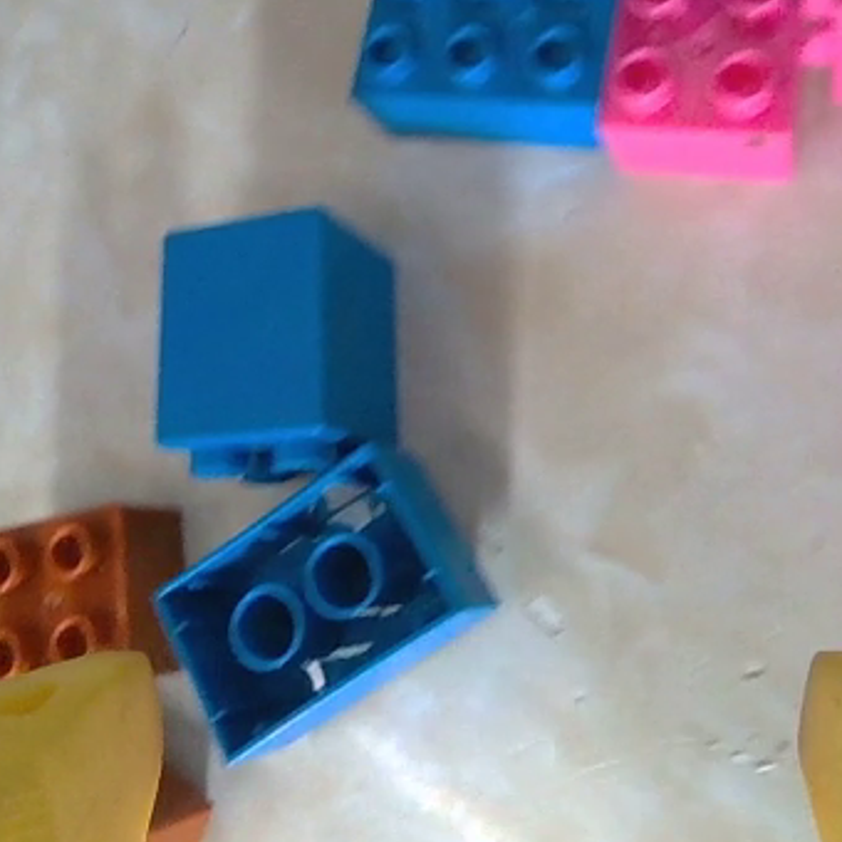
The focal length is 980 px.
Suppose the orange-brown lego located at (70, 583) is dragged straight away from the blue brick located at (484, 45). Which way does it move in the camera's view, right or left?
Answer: Left
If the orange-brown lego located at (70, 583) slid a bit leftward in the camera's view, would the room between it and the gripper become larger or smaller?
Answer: Larger
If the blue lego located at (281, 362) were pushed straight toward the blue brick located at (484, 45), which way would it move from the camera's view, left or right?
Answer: Right
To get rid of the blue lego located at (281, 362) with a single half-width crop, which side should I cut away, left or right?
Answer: Left
